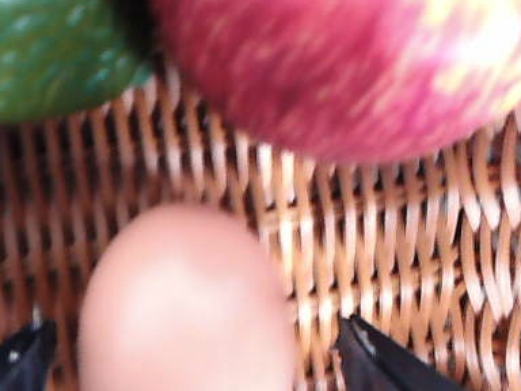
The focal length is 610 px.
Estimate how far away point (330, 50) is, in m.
0.072
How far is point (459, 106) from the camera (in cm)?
7.7
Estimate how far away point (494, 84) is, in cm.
7.5
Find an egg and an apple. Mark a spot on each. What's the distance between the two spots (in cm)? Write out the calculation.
Egg: pixel (189, 338), depth ≈ 10.8 cm
Apple: pixel (364, 11), depth ≈ 6.8 cm
Offset in the image plane ≈ 5.0 cm
Depth offset = 10.8 - 6.8 = 4.0 cm
Distance = √(offset in the image plane² + depth offset²) = √(5.0² + 4.0²) = 6.4 cm
